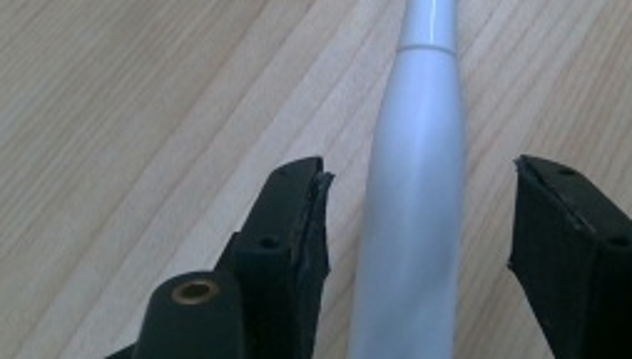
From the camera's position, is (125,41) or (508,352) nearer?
(508,352)

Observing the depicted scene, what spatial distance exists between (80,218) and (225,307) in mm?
104

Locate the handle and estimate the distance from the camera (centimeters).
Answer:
[411,195], 12.7 centimeters

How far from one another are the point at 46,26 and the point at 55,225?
5.9 cm

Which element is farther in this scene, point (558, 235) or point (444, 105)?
point (444, 105)

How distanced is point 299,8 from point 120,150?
0.065m

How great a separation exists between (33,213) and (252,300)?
0.362 feet

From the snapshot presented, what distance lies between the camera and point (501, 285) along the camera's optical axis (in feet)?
0.461

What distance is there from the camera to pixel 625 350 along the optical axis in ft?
0.233

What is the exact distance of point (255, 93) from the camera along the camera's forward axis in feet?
0.510

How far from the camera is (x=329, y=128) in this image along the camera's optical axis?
0.151m

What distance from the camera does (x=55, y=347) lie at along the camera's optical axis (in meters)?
0.154

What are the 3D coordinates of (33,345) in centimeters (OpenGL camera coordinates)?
(-7.6, -4.5, -15.5)

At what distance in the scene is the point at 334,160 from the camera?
150mm

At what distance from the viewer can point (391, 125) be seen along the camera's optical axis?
0.436 ft

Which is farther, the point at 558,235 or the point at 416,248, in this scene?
the point at 416,248

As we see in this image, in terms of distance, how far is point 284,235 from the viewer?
77 millimetres

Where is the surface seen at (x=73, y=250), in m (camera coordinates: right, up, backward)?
(-0.067, -0.020, -0.157)
